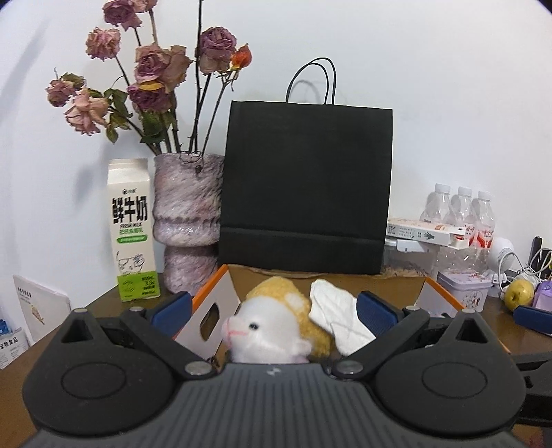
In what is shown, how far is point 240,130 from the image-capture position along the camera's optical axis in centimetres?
36.7

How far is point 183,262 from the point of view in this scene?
40.8 centimetres

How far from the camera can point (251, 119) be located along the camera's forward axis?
1.194 feet

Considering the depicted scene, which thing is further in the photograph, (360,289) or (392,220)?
(392,220)

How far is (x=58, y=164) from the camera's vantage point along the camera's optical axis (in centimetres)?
51.9

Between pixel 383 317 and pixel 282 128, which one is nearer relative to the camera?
pixel 383 317

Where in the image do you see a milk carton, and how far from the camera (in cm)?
[133, 229], 36.3 cm

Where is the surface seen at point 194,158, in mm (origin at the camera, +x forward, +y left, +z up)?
(363, 120, 108)

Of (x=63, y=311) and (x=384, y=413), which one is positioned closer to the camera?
(x=384, y=413)

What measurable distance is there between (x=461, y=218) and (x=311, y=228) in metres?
0.34

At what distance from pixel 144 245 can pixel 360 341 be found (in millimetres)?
341

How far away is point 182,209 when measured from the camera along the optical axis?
14.74 inches

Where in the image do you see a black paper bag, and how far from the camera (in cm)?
(305, 190), 37.2 cm

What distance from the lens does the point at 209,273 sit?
1.413 feet

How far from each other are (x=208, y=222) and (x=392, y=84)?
1.463ft

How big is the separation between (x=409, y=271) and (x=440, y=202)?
16.9 centimetres

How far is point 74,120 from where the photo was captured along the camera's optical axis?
25.2 centimetres

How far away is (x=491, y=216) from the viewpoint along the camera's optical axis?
41.2 cm

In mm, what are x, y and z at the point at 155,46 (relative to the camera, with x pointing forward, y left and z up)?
(246, 155, 240)

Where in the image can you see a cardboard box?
(328, 281)

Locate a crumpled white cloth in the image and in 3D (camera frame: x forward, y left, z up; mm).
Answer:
(340,319), at (229, -63, -85)
